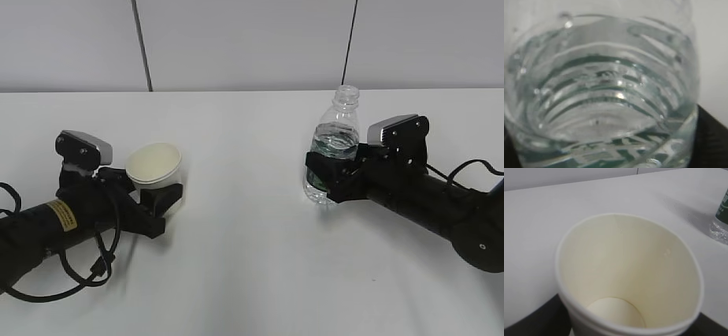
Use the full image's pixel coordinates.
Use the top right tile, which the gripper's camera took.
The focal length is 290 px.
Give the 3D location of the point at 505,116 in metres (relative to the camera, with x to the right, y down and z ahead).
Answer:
(-0.090, 0.026, 0.238)

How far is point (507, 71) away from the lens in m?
0.28

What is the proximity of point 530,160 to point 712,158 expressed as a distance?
6.3 centimetres

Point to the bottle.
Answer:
[597,71]

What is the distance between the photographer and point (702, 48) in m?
0.27

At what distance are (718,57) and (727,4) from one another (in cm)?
10.3

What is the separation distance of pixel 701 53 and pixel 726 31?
4.4 centimetres

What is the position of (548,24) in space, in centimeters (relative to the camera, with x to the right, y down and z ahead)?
(-8.3, -7.3, 34.8)

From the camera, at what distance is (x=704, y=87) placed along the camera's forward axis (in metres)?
0.23

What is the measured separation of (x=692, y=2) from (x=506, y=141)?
12.08 inches

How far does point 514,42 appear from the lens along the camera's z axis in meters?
0.33

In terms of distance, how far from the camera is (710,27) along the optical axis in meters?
0.29

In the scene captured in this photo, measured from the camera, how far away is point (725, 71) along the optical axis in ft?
0.79

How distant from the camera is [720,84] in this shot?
229mm

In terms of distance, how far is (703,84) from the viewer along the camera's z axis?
0.23 m
